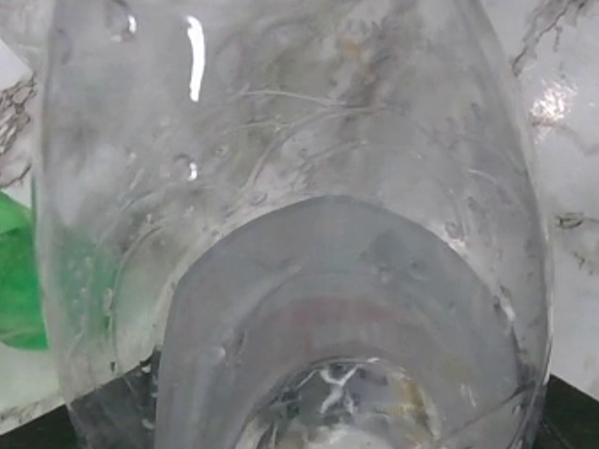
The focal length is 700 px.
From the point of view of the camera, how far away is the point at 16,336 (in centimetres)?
31.8

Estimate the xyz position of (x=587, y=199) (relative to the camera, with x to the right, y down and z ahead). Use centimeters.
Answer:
(14.9, -1.3, 34.5)

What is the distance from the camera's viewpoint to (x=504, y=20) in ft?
1.254

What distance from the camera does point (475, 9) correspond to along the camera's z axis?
38.1 centimetres

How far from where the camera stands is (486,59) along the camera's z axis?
375mm

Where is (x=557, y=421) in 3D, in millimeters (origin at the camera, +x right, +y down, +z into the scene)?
(33, 25, 85)

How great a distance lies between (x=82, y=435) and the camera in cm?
8.7

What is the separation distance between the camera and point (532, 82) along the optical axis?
14.52 inches

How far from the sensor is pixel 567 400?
92 millimetres

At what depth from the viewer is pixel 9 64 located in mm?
428

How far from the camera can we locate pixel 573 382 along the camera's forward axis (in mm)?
321

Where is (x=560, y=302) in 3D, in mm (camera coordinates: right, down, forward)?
(130, 39, 332)
